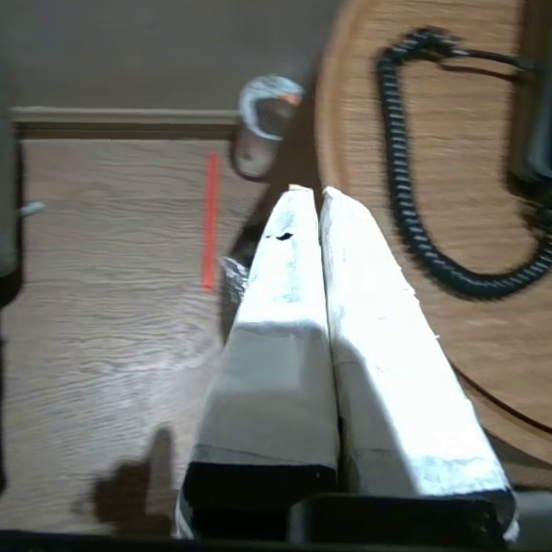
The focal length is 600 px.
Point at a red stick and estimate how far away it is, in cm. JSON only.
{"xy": [211, 173], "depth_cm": 101.3}
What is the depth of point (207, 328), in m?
0.937
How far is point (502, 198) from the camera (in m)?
0.380
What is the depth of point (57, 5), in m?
0.657
